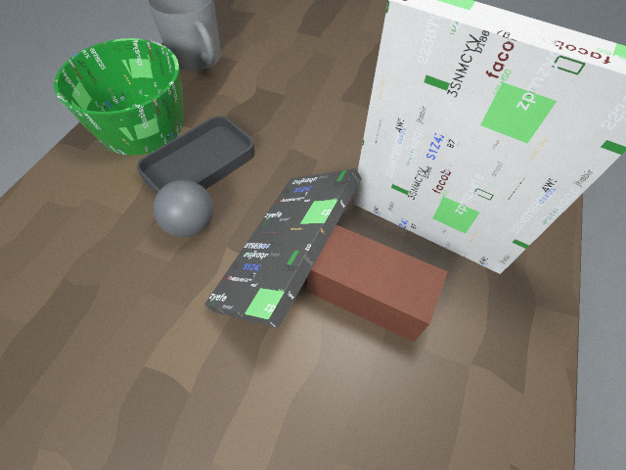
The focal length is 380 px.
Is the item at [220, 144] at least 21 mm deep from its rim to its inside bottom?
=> No.
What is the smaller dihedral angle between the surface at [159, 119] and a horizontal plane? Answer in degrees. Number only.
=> 80
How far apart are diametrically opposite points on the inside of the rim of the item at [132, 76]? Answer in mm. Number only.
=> 123
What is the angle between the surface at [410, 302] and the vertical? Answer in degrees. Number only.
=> 90
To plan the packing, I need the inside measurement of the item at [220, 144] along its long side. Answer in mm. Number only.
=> 117
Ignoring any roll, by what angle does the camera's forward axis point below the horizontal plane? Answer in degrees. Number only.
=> 59
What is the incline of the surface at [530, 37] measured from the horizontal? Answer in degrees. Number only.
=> 2
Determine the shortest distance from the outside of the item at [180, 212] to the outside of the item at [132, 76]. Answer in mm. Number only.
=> 84
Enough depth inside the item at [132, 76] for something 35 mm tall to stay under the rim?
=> Yes.
